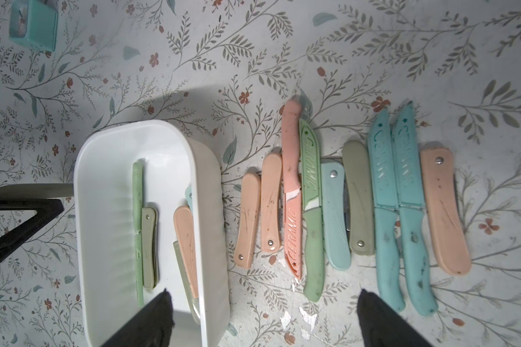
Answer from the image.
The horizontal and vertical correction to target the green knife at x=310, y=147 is 40 millimetres right and 24 millimetres up.
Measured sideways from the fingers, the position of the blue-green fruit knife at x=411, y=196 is 121 millimetres right.
